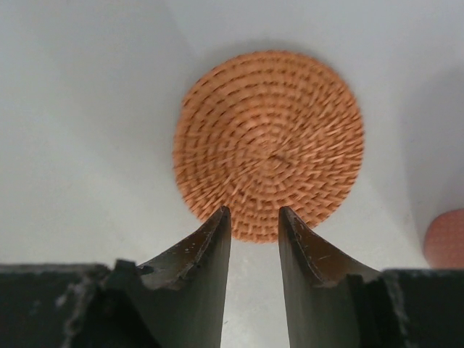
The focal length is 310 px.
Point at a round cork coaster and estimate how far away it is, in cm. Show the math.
Position in the image: (268, 141)
Endpoints: (256, 241), (280, 51)
Size in pixels = √((280 − 256)² + (241 − 51)²) = 192 px
Real size ≈ 10.1 cm
Distance = focal length × real size / size in pixels = 310 × 10.1 / 192 = 16.3 cm
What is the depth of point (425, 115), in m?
0.17
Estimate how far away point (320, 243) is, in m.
0.10
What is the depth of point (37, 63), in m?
0.13
